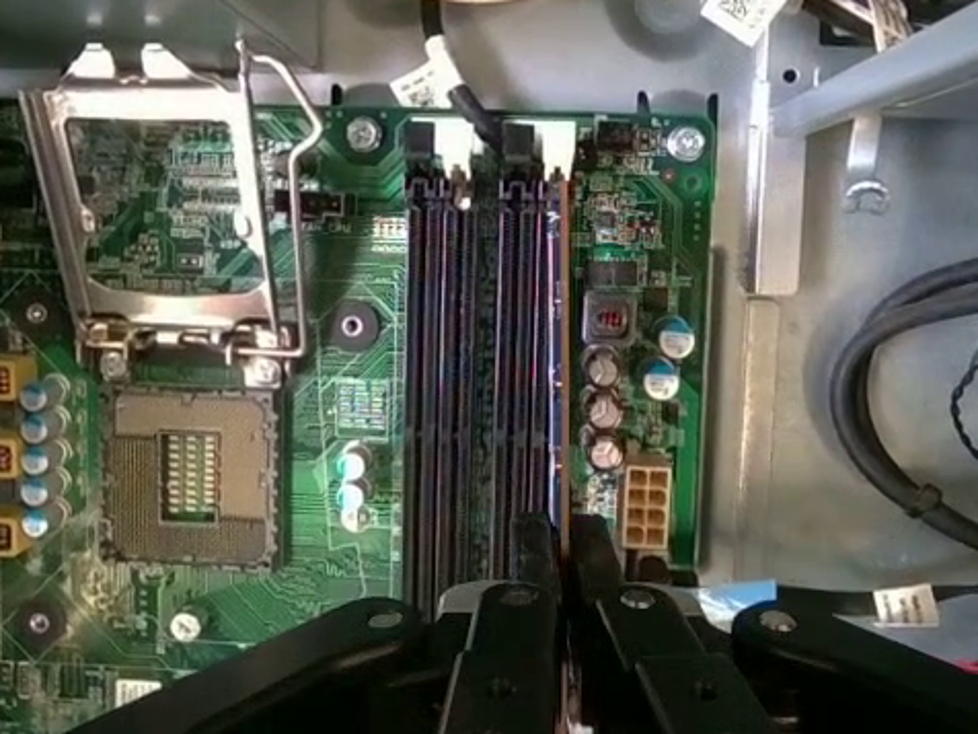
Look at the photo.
After rotating the image 180 degrees, does the ram appear to the left of the open CPU socket?
Yes.

Which object has less sideways clearance from the picture's right border, the ram or the open CPU socket?
The ram.

